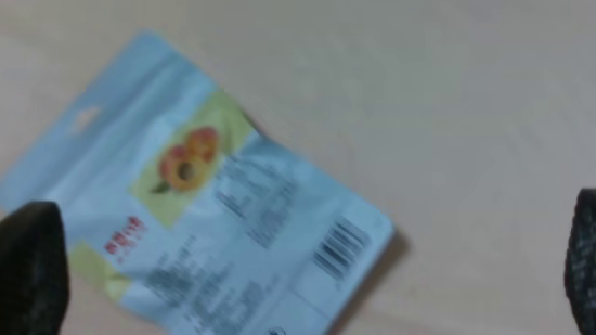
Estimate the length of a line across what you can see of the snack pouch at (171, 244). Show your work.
Actual size ~ 12.5 cm
Endpoints: (123, 306), (260, 133)
Size in pixels = sqrt((260 - 123)**2 + (306 - 133)**2) = 221 px
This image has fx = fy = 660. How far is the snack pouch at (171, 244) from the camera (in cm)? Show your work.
Depth = focal length * actual size / size in pixels = 660 * 12.5 / 221 = 37.3 cm
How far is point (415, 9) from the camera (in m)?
0.461
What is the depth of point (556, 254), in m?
0.412
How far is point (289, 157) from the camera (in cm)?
39.7
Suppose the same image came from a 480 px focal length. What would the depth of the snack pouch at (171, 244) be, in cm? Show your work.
Depth = focal length * actual size / size in pixels = 480 * 12.5 / 221 = 27.1 cm
